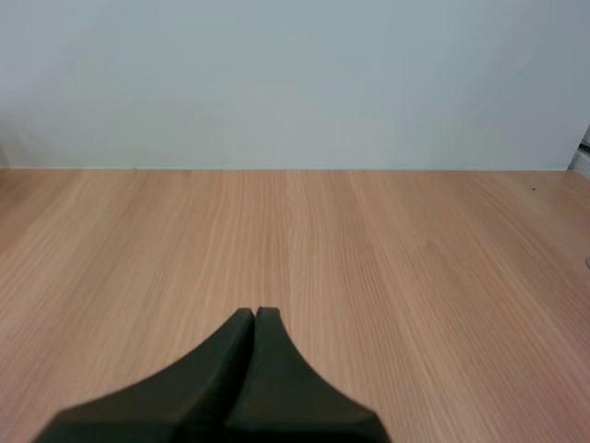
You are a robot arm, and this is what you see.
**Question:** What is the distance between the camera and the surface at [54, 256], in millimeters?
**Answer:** Looks like 327 mm.

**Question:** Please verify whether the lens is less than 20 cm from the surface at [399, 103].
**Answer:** Nope

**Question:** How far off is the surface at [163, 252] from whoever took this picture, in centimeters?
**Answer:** 33.7 cm from the camera.

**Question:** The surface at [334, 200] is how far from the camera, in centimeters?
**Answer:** Approximately 42.3 cm.

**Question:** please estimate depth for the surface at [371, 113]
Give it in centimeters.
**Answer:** Estimated at 44.7 cm.

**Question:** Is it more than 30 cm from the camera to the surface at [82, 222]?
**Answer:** Yep

